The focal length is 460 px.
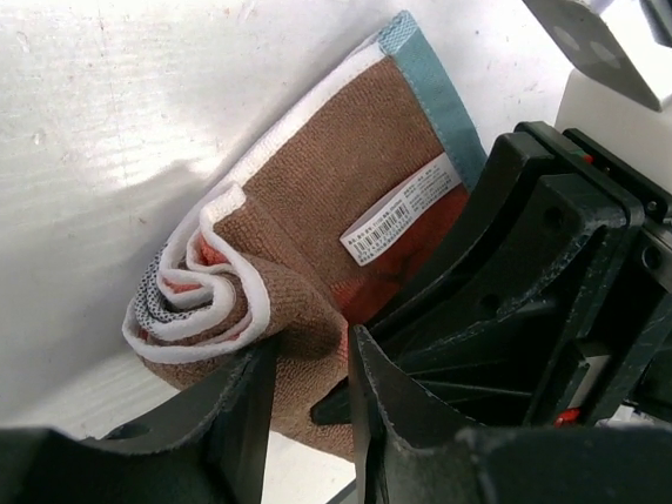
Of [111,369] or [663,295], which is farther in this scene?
[111,369]

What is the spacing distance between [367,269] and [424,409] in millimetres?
113

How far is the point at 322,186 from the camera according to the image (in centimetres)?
16.9

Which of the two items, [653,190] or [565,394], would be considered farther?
[565,394]

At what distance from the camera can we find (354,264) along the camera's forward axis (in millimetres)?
187

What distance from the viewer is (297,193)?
165 millimetres

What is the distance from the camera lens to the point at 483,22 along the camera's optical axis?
22.5 cm

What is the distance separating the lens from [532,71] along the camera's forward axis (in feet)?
0.89

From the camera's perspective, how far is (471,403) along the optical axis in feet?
0.56

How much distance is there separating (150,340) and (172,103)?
7.0 cm

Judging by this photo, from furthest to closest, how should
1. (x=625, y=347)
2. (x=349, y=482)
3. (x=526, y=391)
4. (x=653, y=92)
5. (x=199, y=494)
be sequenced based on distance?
(x=349, y=482)
(x=526, y=391)
(x=625, y=347)
(x=653, y=92)
(x=199, y=494)

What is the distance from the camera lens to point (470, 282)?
14.9 cm

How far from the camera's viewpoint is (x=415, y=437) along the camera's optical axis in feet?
0.21

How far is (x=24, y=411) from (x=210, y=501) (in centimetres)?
10.0

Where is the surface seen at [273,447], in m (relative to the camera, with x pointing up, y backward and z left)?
(-0.093, -0.218, 0.030)

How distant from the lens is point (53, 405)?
0.14m

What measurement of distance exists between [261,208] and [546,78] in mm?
229

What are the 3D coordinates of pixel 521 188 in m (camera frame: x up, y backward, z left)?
(0.020, -0.143, -0.058)

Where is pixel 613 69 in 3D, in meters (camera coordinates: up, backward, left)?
(0.048, -0.120, -0.074)

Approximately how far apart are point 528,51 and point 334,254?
0.18 meters

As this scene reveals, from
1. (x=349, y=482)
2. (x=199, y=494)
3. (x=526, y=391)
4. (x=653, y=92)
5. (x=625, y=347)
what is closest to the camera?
(x=199, y=494)

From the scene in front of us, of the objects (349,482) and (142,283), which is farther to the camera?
(349,482)
